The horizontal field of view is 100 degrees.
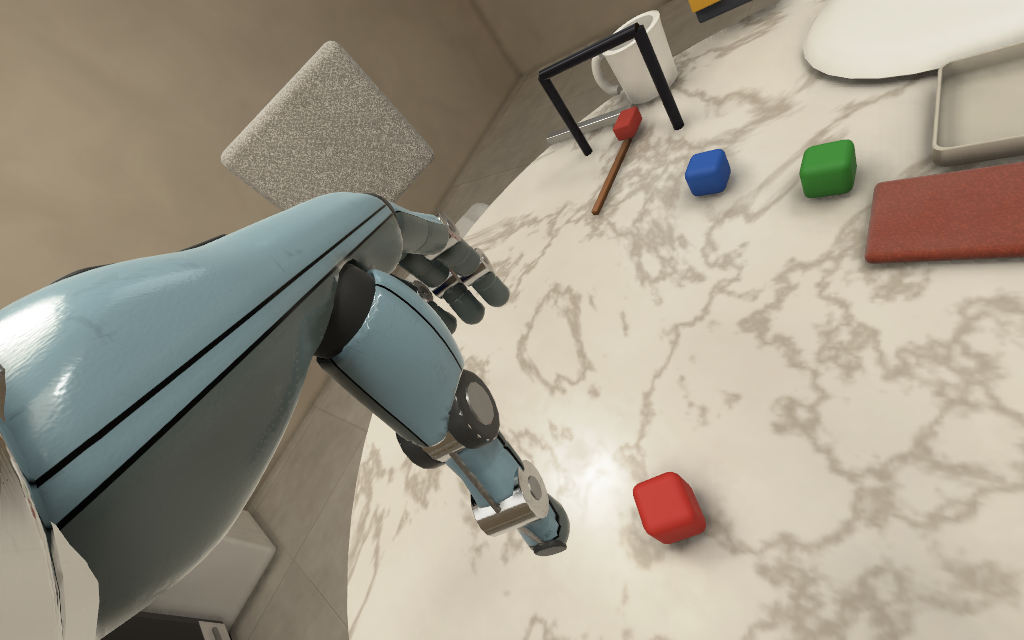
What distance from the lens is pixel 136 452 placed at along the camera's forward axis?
49mm

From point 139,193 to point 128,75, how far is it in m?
0.53

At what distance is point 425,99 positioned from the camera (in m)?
3.04

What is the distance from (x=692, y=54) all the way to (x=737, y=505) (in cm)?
72.0

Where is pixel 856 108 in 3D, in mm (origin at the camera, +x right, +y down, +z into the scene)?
(369, -226, 459)

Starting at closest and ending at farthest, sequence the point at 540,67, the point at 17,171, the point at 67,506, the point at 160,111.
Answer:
the point at 67,506 < the point at 17,171 < the point at 160,111 < the point at 540,67

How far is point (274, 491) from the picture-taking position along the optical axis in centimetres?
227.7

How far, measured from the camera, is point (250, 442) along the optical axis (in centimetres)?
6.4

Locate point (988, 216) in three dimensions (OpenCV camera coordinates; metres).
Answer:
(0.354, -0.077, 0.319)

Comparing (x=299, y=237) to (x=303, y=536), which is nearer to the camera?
(x=299, y=237)

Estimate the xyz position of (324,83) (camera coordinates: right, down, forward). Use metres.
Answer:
(-0.512, -0.646, 1.172)

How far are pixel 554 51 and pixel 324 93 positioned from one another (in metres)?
2.77

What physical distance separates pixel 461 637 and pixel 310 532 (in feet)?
6.04

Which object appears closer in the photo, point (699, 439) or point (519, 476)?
point (519, 476)

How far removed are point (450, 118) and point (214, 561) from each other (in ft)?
9.77

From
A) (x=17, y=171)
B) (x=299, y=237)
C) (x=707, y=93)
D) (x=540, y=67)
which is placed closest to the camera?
(x=299, y=237)

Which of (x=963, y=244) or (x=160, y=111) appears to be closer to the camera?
(x=963, y=244)

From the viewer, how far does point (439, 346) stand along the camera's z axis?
4.44 inches

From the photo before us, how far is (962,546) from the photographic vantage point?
0.24m

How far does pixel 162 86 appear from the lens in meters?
2.03

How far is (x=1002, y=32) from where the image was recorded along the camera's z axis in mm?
388

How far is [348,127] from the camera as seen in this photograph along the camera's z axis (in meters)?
1.24

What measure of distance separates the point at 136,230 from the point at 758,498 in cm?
260.0
